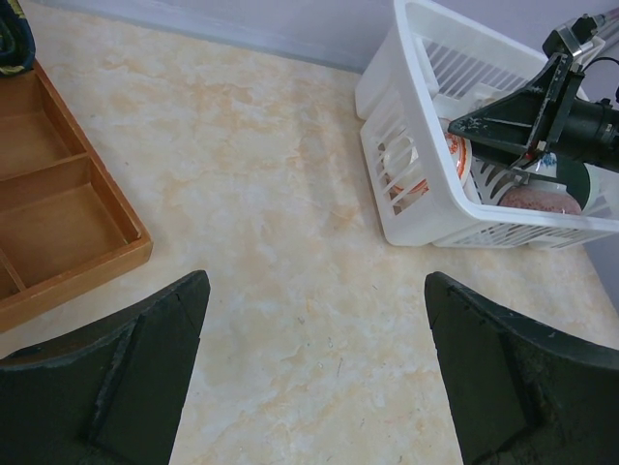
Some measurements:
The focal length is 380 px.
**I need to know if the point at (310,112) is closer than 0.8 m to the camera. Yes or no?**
yes

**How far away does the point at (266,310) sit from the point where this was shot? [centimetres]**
about 36.5 cm

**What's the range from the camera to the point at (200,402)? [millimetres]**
about 307 mm

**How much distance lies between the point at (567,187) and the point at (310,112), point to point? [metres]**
about 0.396 m

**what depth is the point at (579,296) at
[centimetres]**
about 63.0 cm

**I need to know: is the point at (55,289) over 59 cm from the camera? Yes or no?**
no

